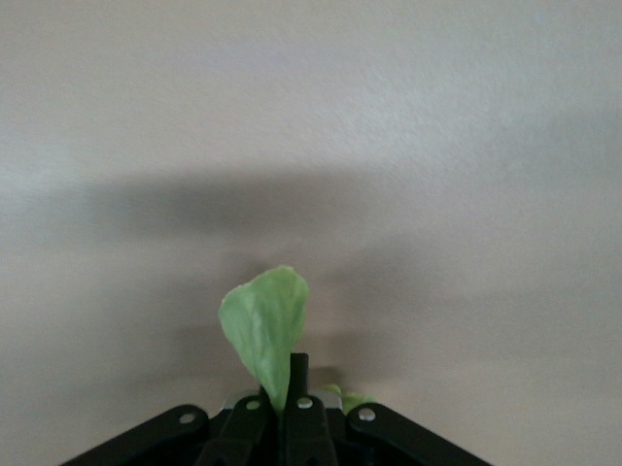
The point at (570, 111) is at a depth of 164 millimetres.
The direct distance between the point at (599, 120) and the point at (339, 26) works out to 122 millimetres.
The camera is separated from the point at (465, 144) by 168 millimetres.
Checking the point at (339, 26) against the point at (470, 322), the one with less depth is the point at (339, 26).
A straight line from the point at (470, 322) to the point at (297, 188) would be 107 millimetres long.
